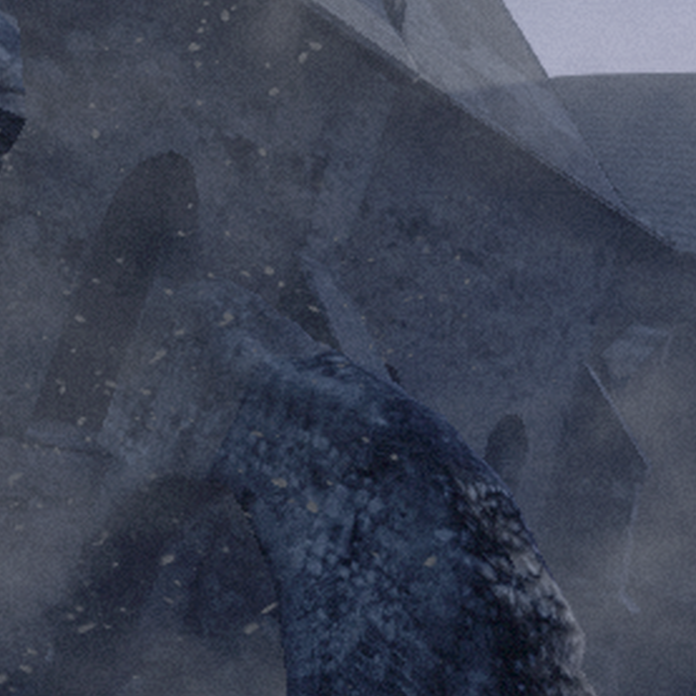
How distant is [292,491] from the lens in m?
5.51

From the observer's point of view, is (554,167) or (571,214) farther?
(571,214)

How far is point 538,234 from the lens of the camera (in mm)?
11842

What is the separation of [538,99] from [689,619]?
7814 mm

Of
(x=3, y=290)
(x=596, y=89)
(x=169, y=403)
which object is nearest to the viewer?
(x=3, y=290)

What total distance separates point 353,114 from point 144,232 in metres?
2.63

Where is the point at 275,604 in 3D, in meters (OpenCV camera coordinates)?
(-0.70, 2.10, 7.54)

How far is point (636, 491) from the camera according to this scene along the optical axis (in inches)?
513

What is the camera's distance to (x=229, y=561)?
314 inches

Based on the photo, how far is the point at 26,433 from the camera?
22.1 ft

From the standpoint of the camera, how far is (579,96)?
64.6 ft

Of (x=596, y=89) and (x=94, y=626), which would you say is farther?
(x=596, y=89)

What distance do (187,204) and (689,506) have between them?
10.7m

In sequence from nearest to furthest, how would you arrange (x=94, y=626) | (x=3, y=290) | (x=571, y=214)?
(x=3, y=290) → (x=94, y=626) → (x=571, y=214)

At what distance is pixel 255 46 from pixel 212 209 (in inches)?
63.5

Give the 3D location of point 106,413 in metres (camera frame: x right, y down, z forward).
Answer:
(-2.24, 0.59, 7.44)

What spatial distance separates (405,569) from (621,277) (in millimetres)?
12156

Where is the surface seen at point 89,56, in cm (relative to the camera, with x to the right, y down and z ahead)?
(-209, -236, 603)

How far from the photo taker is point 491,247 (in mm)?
11123

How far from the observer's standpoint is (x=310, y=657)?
5085 millimetres

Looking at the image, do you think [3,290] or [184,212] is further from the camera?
[184,212]

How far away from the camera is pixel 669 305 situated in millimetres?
15262

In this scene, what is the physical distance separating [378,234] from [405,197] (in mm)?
614
